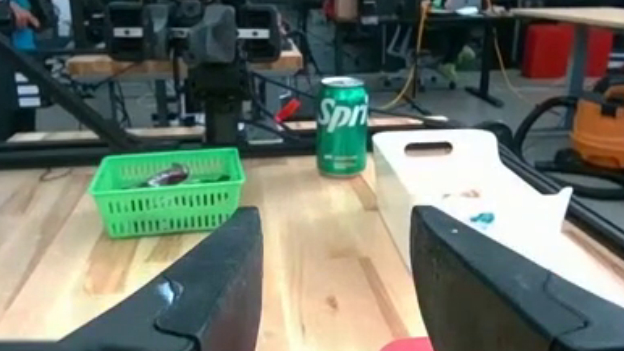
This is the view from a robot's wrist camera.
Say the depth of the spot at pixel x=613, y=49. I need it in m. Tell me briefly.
The depth of the spot at pixel x=613, y=49 is 4.06 meters.
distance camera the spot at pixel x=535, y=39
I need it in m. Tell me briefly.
Measured from the camera, the spot at pixel x=535, y=39 is 4.91 meters away.
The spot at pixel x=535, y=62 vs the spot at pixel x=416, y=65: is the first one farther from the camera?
Yes.
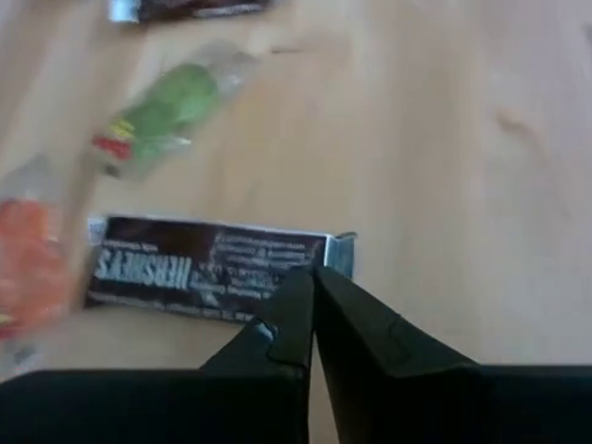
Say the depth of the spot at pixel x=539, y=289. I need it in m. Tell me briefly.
The depth of the spot at pixel x=539, y=289 is 0.12 meters.
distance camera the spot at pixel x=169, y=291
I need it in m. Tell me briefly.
Measured from the camera, the spot at pixel x=169, y=291 is 0.12 meters away.
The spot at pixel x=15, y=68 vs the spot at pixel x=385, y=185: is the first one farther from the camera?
Yes.
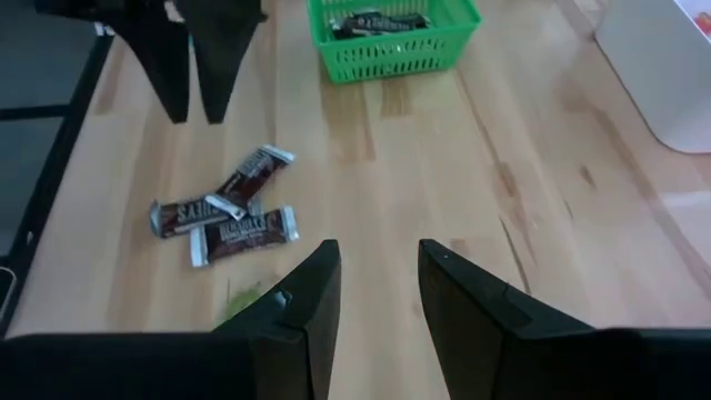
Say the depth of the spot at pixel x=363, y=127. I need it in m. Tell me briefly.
The depth of the spot at pixel x=363, y=127 is 0.33 meters.
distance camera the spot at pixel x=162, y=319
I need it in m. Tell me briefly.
Measured from the camera, the spot at pixel x=162, y=319 is 0.25 meters away.
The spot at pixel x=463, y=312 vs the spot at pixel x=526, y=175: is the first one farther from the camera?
No.
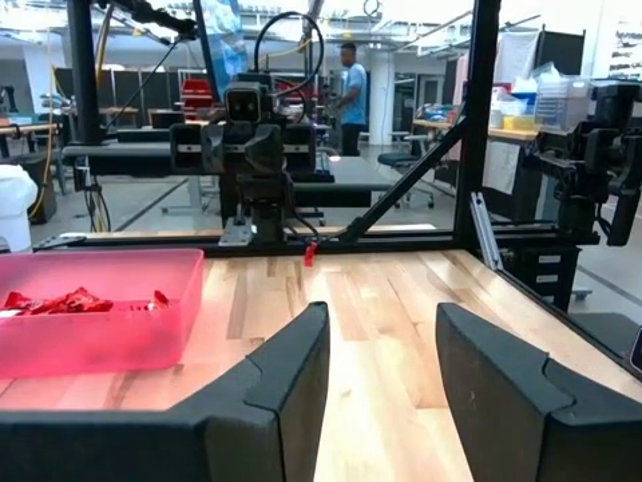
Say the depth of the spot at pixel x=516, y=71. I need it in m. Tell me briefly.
The depth of the spot at pixel x=516, y=71 is 2.88 meters.
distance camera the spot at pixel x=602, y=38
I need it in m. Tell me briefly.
Measured from the camera, the spot at pixel x=602, y=38 is 3.63 meters away.
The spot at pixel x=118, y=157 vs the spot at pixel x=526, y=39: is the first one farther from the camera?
No.
